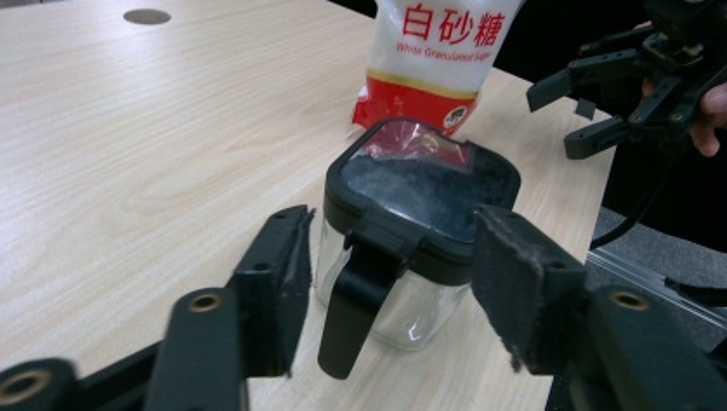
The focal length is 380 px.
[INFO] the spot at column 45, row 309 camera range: 18.2cm
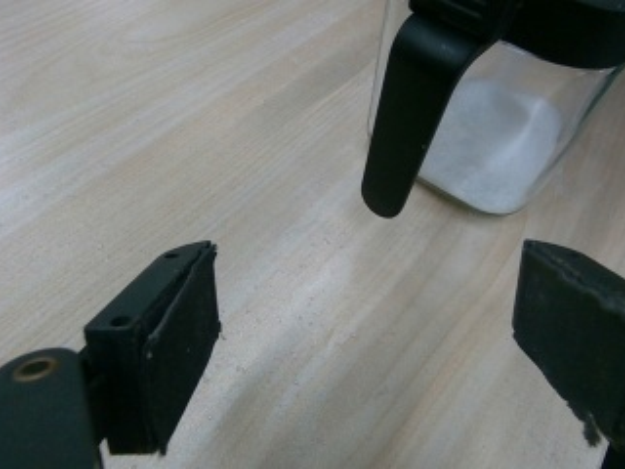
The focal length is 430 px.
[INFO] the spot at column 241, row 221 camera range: 15.8cm
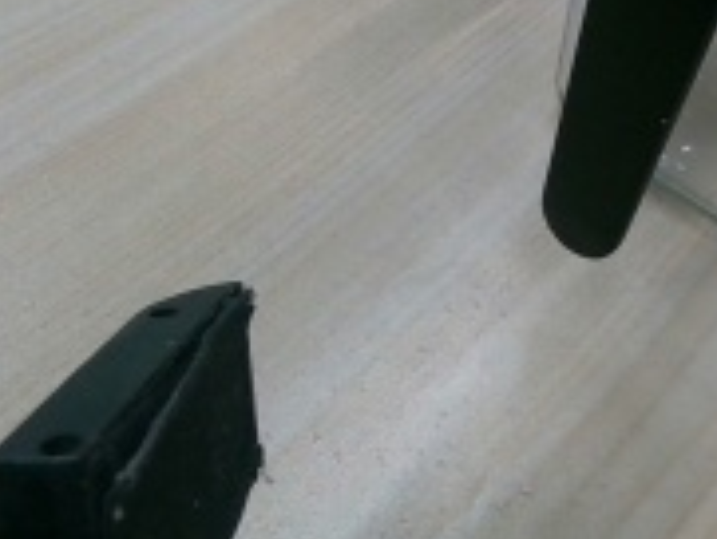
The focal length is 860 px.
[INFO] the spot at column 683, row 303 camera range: 15.5cm
